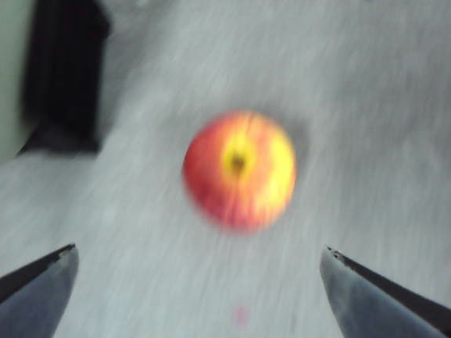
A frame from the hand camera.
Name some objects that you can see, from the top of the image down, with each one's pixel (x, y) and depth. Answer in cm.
- black plastic object: [61, 88], 23.7 cm
- red yellow apple: [240, 168], 20.8 cm

